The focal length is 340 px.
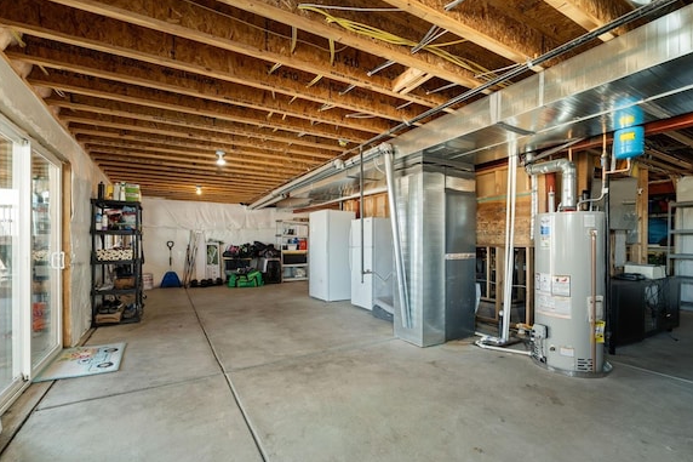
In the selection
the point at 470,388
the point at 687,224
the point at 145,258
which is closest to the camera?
the point at 470,388

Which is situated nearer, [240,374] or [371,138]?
[240,374]

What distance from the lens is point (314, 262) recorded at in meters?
7.16

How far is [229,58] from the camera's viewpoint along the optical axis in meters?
2.58

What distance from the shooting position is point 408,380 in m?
2.93

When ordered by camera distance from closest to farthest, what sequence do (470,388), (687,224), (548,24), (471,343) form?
(548,24), (470,388), (471,343), (687,224)

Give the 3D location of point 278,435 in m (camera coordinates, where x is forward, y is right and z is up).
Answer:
(2.12, -0.42, -1.25)

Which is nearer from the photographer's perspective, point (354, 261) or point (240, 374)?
point (240, 374)

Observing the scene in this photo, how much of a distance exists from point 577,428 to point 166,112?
4287mm

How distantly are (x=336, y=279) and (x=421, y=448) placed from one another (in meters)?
4.84

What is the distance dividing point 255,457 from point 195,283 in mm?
7880

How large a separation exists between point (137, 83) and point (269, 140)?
5.76 ft

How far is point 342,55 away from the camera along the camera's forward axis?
258 cm

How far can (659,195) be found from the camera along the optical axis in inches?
279

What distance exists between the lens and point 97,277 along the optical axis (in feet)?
17.2

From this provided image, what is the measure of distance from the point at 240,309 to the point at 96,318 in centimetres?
202

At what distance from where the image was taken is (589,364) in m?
2.98

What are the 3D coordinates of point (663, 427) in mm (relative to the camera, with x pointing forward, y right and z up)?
(2173, 2014, -1248)

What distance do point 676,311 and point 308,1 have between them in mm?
5875

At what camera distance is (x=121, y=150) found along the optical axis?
470 cm

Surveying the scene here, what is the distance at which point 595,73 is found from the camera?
2145 mm

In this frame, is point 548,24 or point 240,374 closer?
point 548,24

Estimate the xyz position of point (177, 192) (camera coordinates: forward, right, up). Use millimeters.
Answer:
(8252, -4028, 926)
